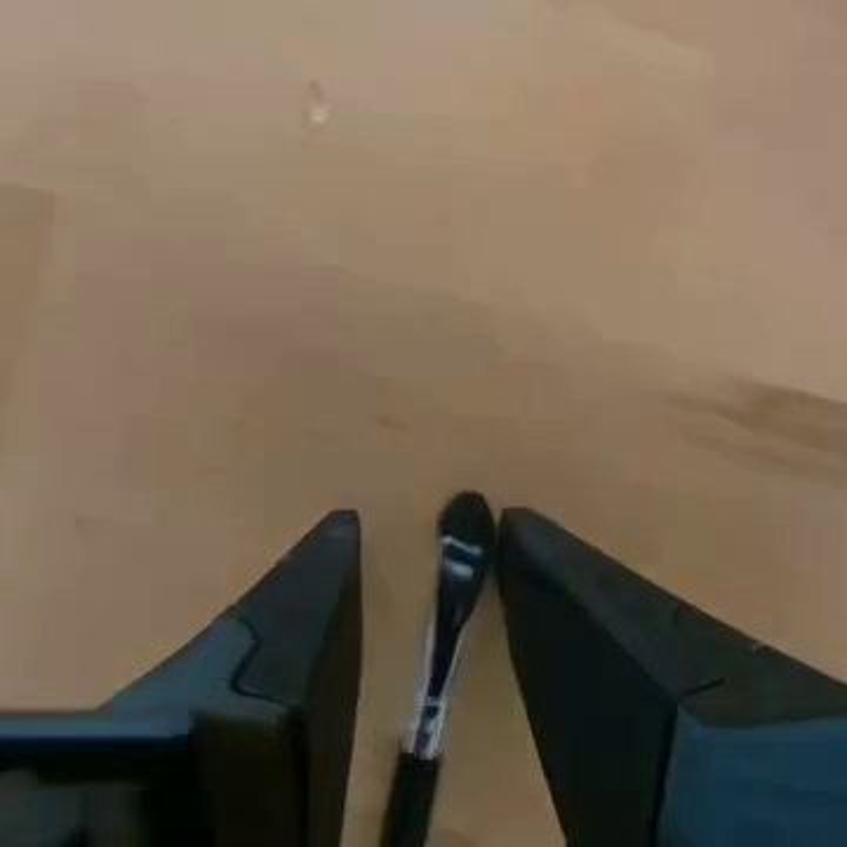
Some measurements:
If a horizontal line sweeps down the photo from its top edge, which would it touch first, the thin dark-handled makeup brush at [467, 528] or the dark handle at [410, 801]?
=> The thin dark-handled makeup brush
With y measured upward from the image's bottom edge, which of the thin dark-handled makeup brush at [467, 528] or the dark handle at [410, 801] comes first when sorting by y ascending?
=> The dark handle
